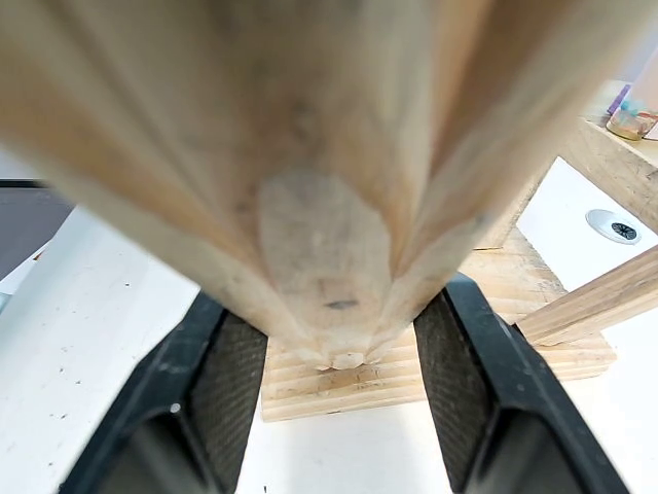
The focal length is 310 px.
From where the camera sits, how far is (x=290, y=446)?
6.79 inches

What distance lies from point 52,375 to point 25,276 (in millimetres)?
99

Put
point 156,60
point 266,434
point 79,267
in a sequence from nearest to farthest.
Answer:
point 156,60, point 266,434, point 79,267

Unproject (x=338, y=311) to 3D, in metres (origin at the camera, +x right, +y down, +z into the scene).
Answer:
(0.001, 0.011, 0.068)

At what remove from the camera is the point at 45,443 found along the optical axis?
0.544 feet

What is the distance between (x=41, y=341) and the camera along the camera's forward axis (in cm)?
20.3

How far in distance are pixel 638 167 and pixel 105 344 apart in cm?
32.4

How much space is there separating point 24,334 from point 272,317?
0.783 ft

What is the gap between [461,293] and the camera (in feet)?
0.220

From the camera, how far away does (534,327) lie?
0.185 m

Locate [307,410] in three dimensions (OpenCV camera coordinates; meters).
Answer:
(-0.015, 0.085, 0.177)

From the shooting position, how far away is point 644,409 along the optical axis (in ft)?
0.657

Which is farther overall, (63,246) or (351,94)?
(63,246)

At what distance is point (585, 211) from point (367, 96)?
41.5 centimetres

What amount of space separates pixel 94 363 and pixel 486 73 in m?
0.249

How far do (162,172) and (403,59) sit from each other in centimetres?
3.4

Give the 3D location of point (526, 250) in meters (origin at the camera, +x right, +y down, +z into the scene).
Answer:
(0.161, -0.007, 0.261)

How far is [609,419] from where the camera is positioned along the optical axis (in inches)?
7.68

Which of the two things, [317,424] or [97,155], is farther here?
[317,424]

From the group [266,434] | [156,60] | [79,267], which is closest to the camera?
[156,60]

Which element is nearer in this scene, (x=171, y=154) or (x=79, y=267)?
(x=171, y=154)

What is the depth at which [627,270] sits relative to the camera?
0.139 m

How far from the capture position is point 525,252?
0.259 metres
